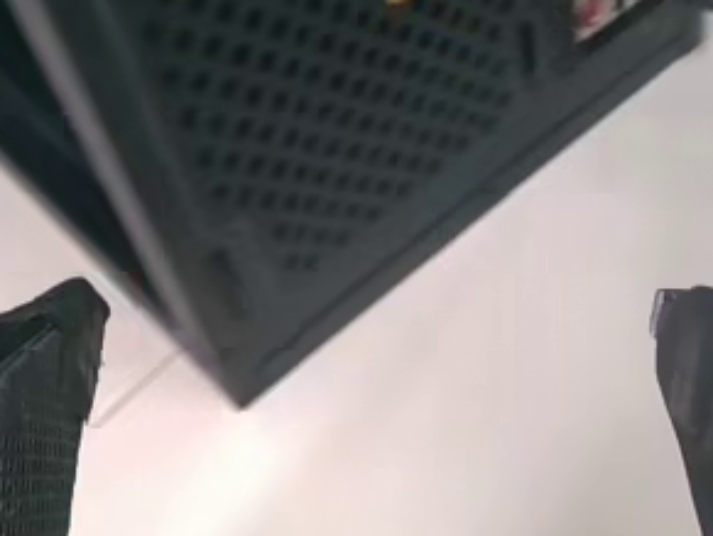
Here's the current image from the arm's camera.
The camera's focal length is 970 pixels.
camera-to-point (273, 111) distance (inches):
8.0
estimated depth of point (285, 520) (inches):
9.4
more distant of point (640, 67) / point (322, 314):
point (640, 67)
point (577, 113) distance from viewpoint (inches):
11.3
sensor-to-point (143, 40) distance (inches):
6.7
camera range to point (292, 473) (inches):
9.8
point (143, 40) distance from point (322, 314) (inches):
4.0
